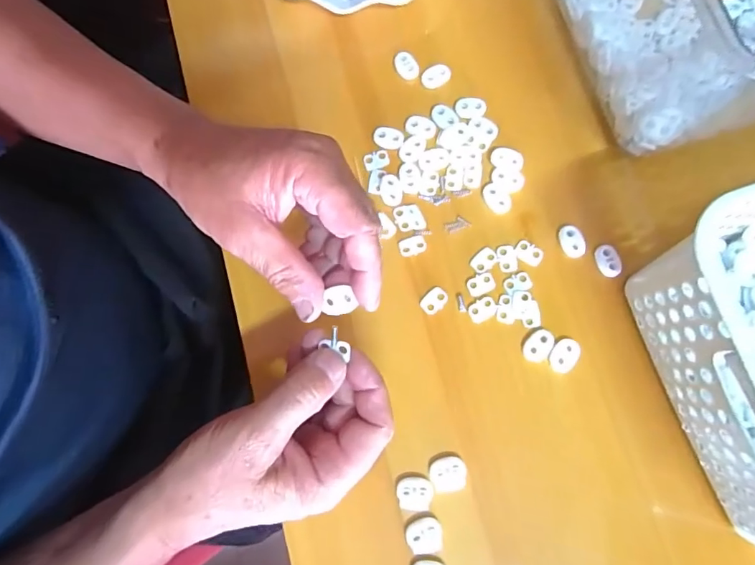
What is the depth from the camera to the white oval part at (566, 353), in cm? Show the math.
Edge pixels: (564, 337), (564, 374)
True span parallel to the image plane ≈ 2.4 cm
Span in the image = 374 − 337 = 37 px
Focal length ≈ 480 px
Distance from the camera = focal length × true span ÷ span in the image = 480 × 2.4 ÷ 37 = 31.1 cm
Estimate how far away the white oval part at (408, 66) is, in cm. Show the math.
Edge pixels: (406, 51), (406, 80)
True span parallel to the image plane ≈ 2.2 cm
Span in the image = 80 − 51 = 29 px
Distance from the camera = focal length × true span ÷ span in the image = 480 × 2.2 ÷ 29 = 36.4 cm
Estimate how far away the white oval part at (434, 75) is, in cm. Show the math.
Edge pixels: (420, 76), (451, 76)
True span parallel to the image plane ≈ 2.3 cm
Span in the image = 451 − 420 = 31 px
Distance from the camera = focal length × true span ÷ span in the image = 480 × 2.3 ÷ 31 = 35.6 cm
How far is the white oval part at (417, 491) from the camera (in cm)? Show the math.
Edge pixels: (396, 493), (433, 493)
True span parallel to the image plane ≈ 2.4 cm
Span in the image = 433 − 396 = 37 px
Distance from the camera = focal length × true span ÷ span in the image = 480 × 2.4 ÷ 37 = 31.1 cm
